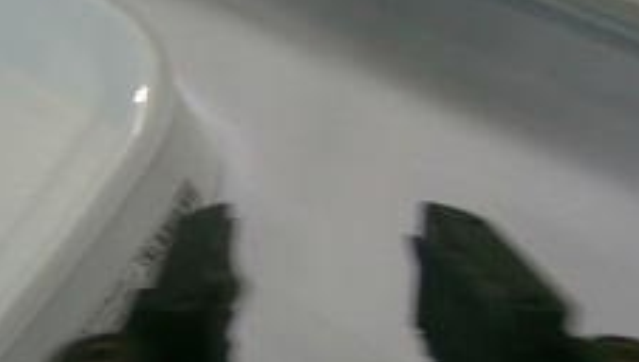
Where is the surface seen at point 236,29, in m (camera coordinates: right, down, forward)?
(-0.030, -0.054, 0.222)

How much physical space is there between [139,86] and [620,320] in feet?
0.452

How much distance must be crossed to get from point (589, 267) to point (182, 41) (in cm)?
15.3

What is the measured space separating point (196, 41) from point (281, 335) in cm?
11.0

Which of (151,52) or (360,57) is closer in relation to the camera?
(151,52)

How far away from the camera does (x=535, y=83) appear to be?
7.78 inches

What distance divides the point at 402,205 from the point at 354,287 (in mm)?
29

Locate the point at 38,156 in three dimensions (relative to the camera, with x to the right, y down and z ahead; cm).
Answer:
(-6.4, -0.6, 13.6)

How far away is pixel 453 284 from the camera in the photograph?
0.086 m

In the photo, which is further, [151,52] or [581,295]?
[581,295]

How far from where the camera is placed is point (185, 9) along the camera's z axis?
0.749ft

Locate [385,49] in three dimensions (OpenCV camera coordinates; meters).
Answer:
(0.022, -0.044, 0.210)

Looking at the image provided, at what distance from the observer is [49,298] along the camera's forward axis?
0.439 ft

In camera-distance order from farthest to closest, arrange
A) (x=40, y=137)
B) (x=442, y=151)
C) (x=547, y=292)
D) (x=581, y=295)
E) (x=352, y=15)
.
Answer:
(x=352, y=15)
(x=442, y=151)
(x=581, y=295)
(x=40, y=137)
(x=547, y=292)

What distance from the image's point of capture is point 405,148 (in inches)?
7.71

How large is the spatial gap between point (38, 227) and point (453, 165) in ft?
0.394

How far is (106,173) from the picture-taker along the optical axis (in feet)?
0.438

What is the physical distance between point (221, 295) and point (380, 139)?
125 millimetres

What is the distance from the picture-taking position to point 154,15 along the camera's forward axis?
0.230 m

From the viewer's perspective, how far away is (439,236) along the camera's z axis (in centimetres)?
9.4

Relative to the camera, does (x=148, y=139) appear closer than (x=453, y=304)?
No

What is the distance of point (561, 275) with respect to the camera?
174 mm

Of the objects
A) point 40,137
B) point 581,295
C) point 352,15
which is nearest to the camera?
point 40,137
